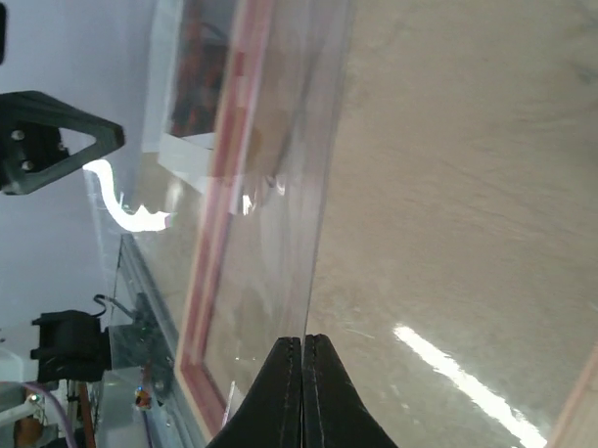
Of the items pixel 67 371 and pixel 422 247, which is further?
pixel 67 371

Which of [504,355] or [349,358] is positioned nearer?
[504,355]

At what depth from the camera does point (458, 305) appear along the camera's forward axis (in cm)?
17.5

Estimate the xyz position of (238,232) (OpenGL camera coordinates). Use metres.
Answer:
(-0.057, -0.008, -0.359)

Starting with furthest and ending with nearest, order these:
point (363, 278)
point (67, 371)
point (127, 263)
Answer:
1. point (127, 263)
2. point (67, 371)
3. point (363, 278)

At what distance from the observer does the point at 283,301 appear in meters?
0.294

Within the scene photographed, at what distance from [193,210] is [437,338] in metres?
0.348

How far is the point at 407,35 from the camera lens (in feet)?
0.677

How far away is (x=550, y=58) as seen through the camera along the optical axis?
0.148 metres

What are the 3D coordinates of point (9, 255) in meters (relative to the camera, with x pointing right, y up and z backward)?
(-0.551, -0.060, -0.722)

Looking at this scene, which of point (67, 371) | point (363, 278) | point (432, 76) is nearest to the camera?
point (432, 76)

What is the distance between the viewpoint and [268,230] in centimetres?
31.7

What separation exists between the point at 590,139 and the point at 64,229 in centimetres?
84.2

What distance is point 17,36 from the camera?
0.605 metres

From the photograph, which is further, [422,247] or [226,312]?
[226,312]

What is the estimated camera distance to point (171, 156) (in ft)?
1.806

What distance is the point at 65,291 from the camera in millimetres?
800

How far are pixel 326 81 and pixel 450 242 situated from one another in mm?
143

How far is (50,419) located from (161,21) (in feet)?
4.451

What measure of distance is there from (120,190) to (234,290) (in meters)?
0.535

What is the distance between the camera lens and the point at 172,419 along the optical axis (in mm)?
484

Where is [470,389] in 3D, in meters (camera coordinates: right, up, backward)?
(0.076, -0.074, -0.168)

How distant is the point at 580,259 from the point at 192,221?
0.402 m
